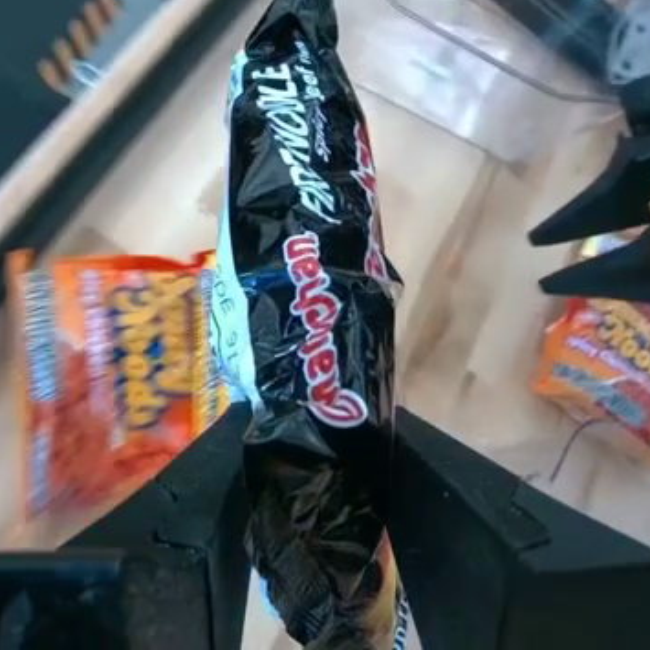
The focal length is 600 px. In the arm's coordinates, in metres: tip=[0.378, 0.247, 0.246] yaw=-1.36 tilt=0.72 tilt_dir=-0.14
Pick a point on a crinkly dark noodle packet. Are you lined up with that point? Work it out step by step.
Crinkly dark noodle packet: pixel (304, 339)
Where the gripper would land if lowered straight down: (320, 429)
Error right in the image: about -0.009 m
Error up in the image: about 0.011 m
Image right, in the arm's axes = (cos(yaw), sin(yaw)) = (cos(-1.36), sin(-1.36)) = (0.209, -0.978)
Image up, in the arm's axes = (-sin(yaw), cos(yaw)) = (0.978, 0.209)
Move = error right * image right + error up * image up = -0.009 * (0.209, -0.978) + 0.011 * (0.978, 0.209) = (0.009, 0.011) m
Goal = tip + move = (0.378, 0.247) + (0.009, 0.011) = (0.387, 0.258) m
Length of the move = sqrt(0.009^2 + 0.011^2) = 0.014 m
Lined up (within 0.02 m)? 0.014 < 0.02, so yes
